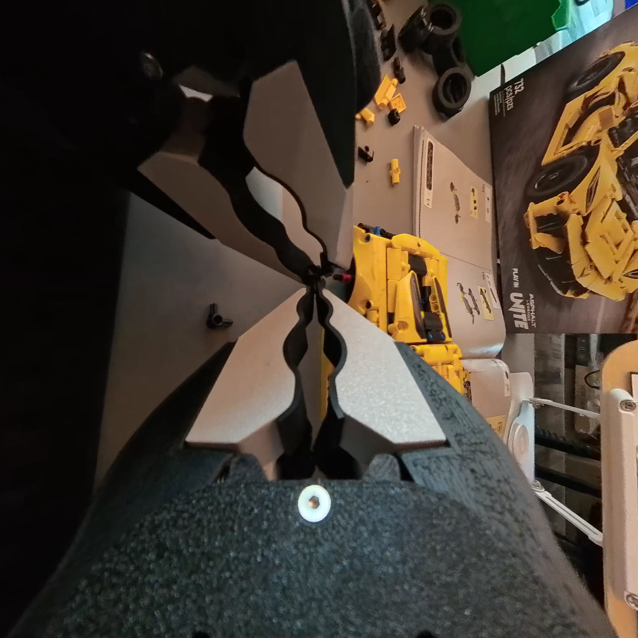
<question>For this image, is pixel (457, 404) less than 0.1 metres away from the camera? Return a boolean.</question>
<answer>True</answer>
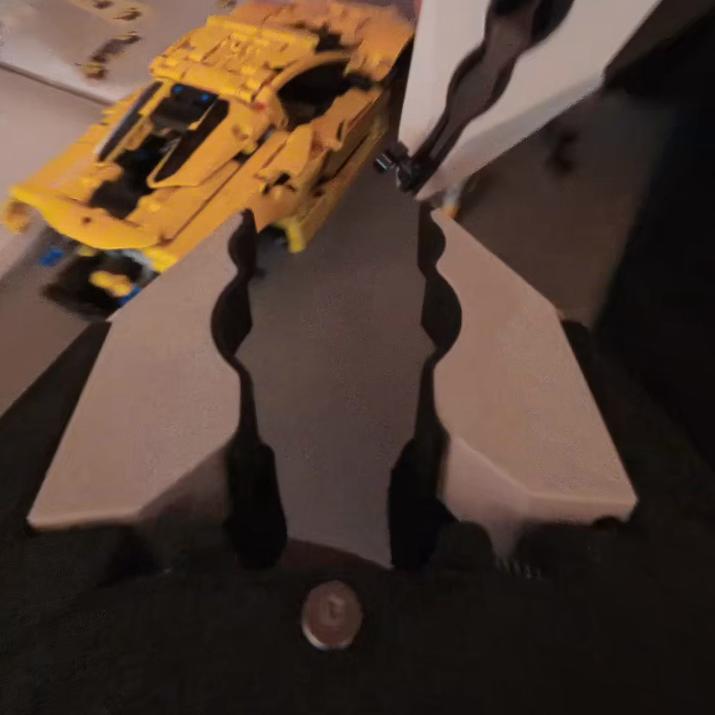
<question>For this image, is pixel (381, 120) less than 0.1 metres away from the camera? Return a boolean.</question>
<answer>False</answer>
